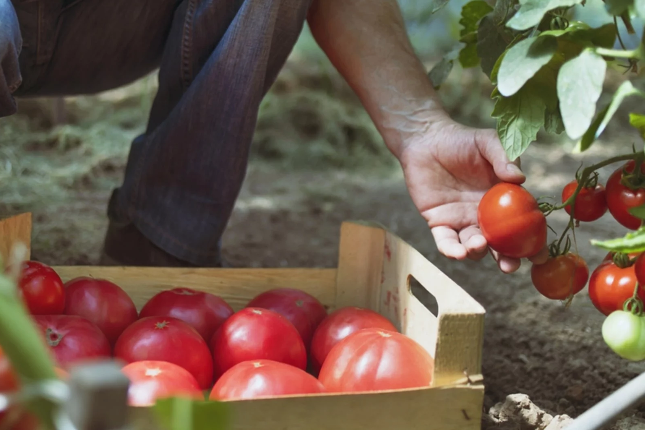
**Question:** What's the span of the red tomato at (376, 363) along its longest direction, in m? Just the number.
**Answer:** 0.101

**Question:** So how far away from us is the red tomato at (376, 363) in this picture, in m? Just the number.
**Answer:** 1.009

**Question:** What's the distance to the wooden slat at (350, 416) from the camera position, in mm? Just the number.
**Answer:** 939

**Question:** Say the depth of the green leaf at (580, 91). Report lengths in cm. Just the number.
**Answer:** 90.8

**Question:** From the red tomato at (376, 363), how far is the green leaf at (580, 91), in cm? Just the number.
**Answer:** 29.2

